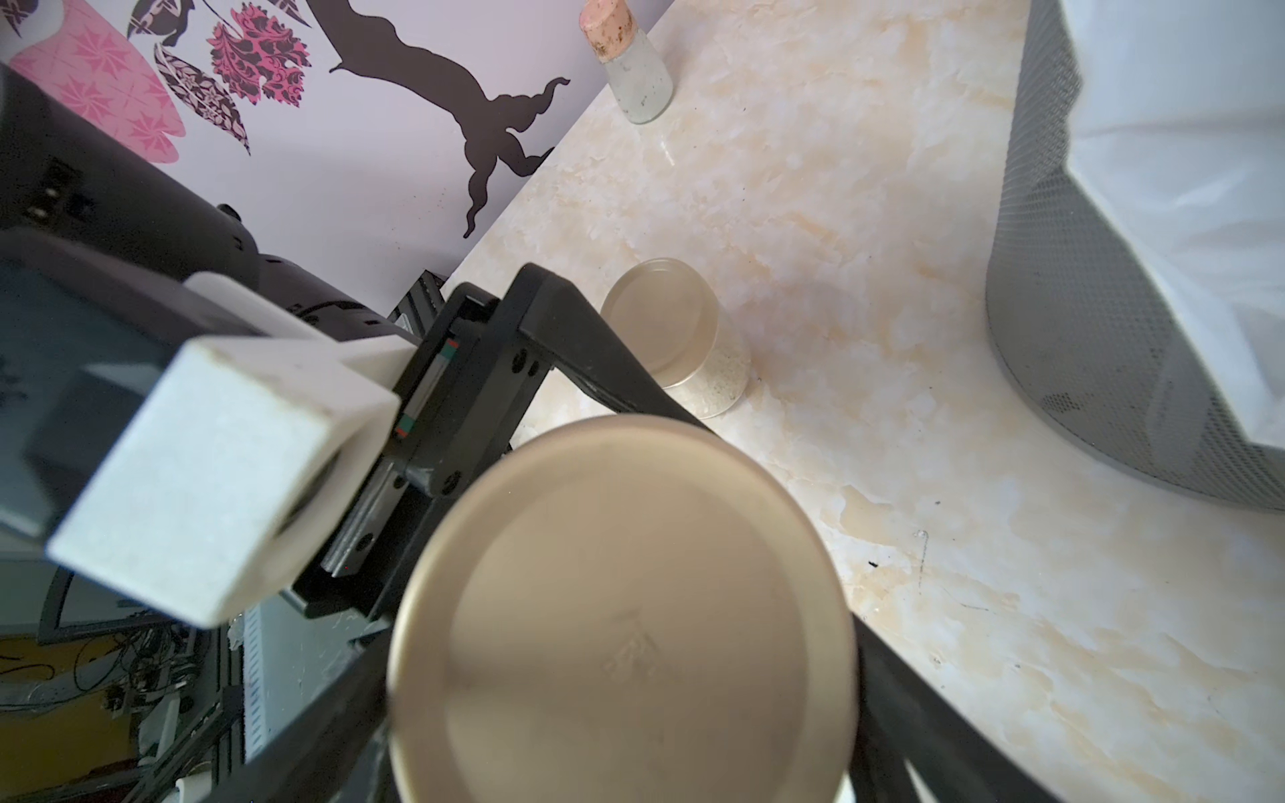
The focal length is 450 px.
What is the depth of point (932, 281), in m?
0.323
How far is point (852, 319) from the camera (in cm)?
34.3
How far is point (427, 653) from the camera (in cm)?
7.3
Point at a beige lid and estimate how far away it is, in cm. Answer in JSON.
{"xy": [626, 650], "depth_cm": 7.5}
